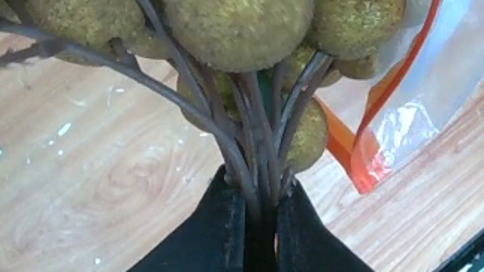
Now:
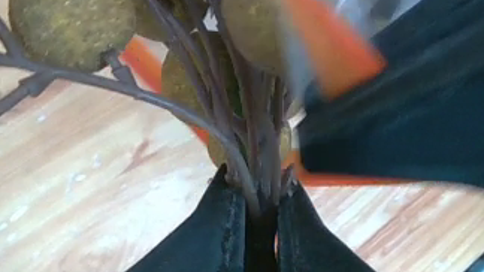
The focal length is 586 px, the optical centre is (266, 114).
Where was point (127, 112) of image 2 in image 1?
hidden
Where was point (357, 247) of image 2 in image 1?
[424, 146]
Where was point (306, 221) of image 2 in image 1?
on the gripper
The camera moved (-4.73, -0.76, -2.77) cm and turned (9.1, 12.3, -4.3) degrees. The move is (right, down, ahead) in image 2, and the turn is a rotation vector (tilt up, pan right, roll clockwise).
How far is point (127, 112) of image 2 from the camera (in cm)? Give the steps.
Match in image 1: hidden, so can't triangulate
Depth by eye ≈ 35.1 cm
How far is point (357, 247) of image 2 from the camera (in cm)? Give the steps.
Match in image 1: (424, 146)
Lens distortion: small
Without the rotation = (424, 146) rotated by (-9.1, -12.3, 4.3) degrees = (290, 246)
Disparity in x = 290 - 357 = -67 px
Pixels from centre = 290 - 266 = 24 px
Depth = (focal length * move right - pixels from centre * move ahead) / disparity = (586 * (-4.73) - 24 * (-2.77)) / (-67) = (-2771.78 - (-66.48)) / (-67) = -2705.3 / (-67) = 40.4 cm
